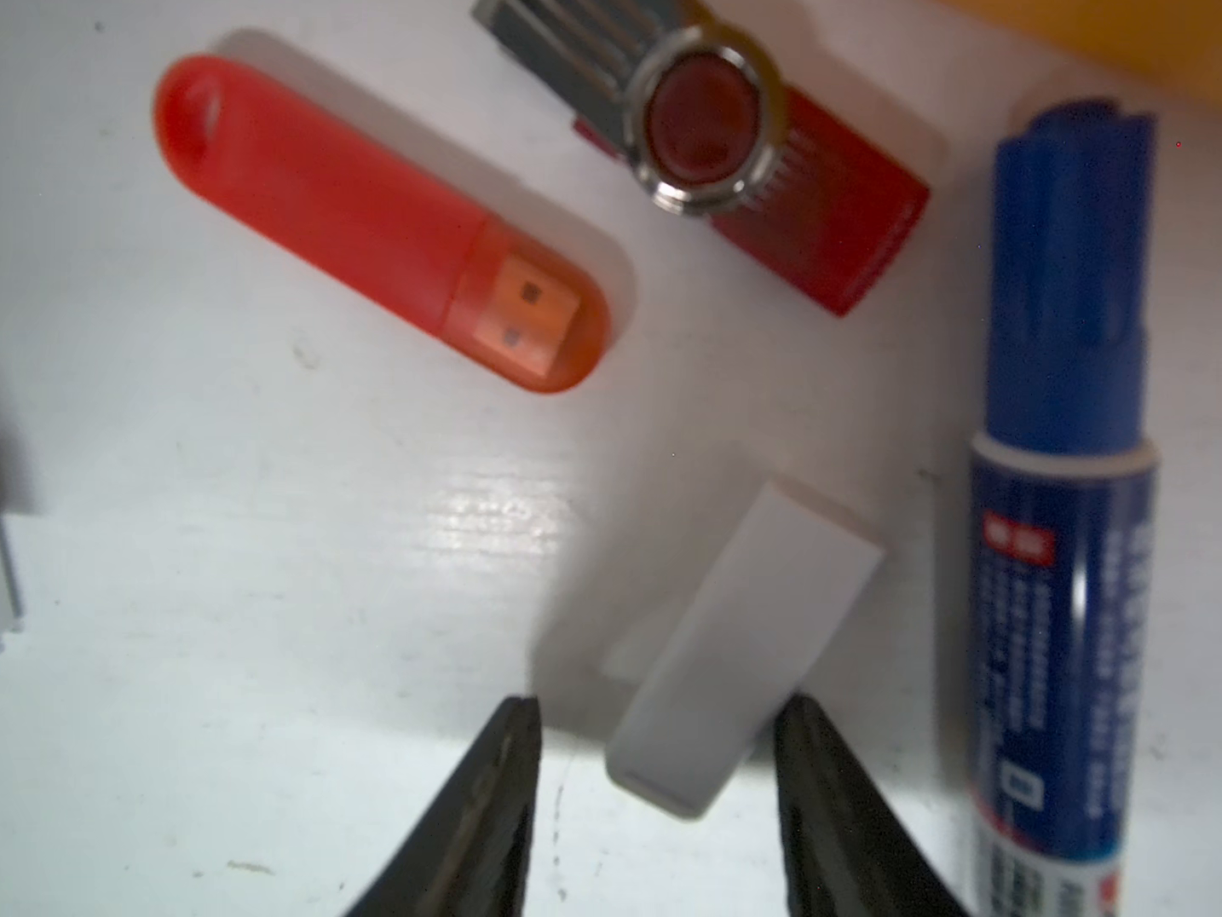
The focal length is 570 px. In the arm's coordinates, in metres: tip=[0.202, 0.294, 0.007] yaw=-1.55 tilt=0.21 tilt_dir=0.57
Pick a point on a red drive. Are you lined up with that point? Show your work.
Red drive: at (677, 95)
Going straight down, the gripper lands at: (641, 731)
Error right in the picture ~ 0.004 m
Error up in the picture ~ 0.089 m
Picture right, in the arm's axes = (cos(yaw), sin(yaw)) = (cos(-1.55), sin(-1.55)) = (0.021, -1.000)
Picture up, in the arm's axes = (-sin(yaw), cos(yaw)) = (1.000, 0.021)
Move = error right * picture right + error up * picture up = 0.004 * (0.021, -1.000) + 0.089 * (1.000, 0.021) = (0.089, -0.002) m
Target = tip + move = (0.202, 0.294) + (0.089, -0.002) = (0.291, 0.292) m
Distance to move = sqrt(0.089**2 + (-0.002)**2) = 0.089 m
Lined up (within 0.02 m)? 0.089 >= 0.02, so no
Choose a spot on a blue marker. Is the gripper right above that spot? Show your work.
Blue marker: at (1063, 475)
Going straight down, the gripper lands at: (641, 731)
Error right in the picture ~ 0.050 m
Error up in the picture ~ 0.050 m
Picture right, in the arm's axes = (cos(yaw), sin(yaw)) = (cos(-1.55), sin(-1.55)) = (0.021, -1.000)
Picture up, in the arm's axes = (-sin(yaw), cos(yaw)) = (1.000, 0.021)
Move = error right * picture right + error up * picture up = 0.050 * (0.021, -1.000) + 0.050 * (1.000, 0.021) = (0.051, -0.049) m
Target = tip + move = (0.202, 0.294) + (0.051, -0.049) = (0.253, 0.245) m
Distance to move = sqrt(0.051**2 + (-0.049)**2) = 0.071 m
Lined up (within 0.02 m)? 0.071 >= 0.02, so no
